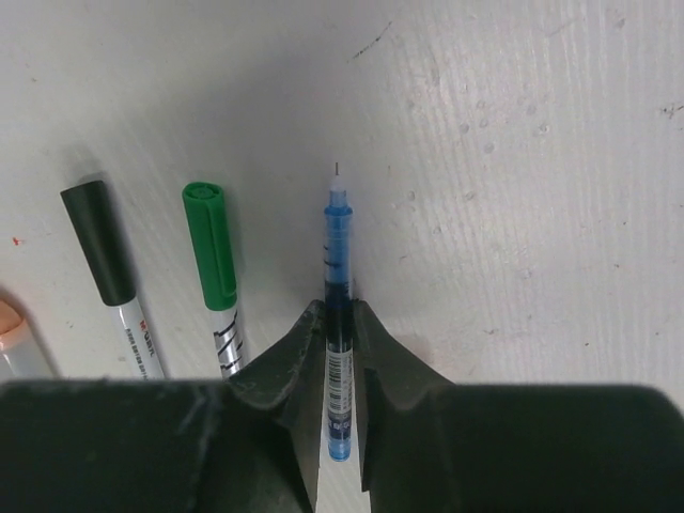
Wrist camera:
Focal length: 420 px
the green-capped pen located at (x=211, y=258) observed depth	13.2cm
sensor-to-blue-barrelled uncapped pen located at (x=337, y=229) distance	13.1cm
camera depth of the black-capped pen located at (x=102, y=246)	13.1cm
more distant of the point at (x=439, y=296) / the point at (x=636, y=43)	The point at (x=439, y=296)
